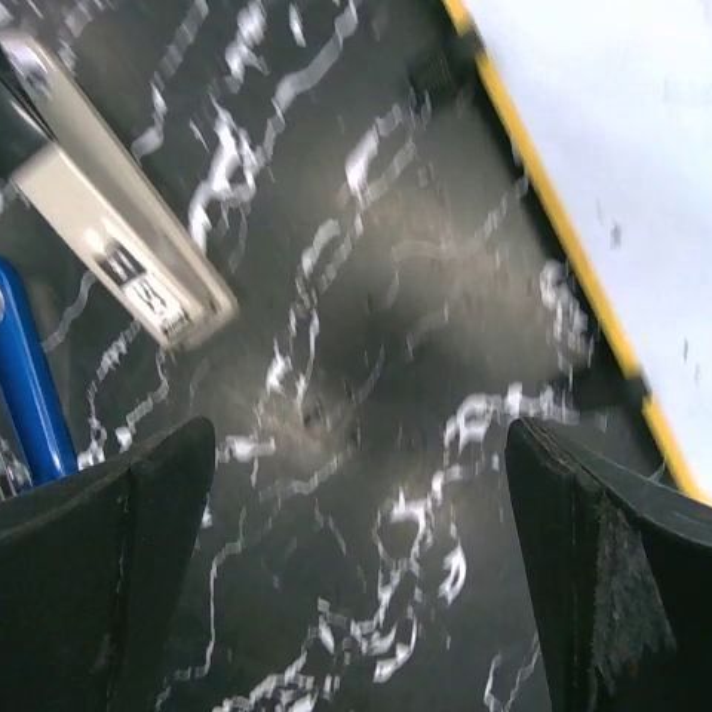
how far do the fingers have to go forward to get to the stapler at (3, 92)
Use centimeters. 12.1
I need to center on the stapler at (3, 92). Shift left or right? left
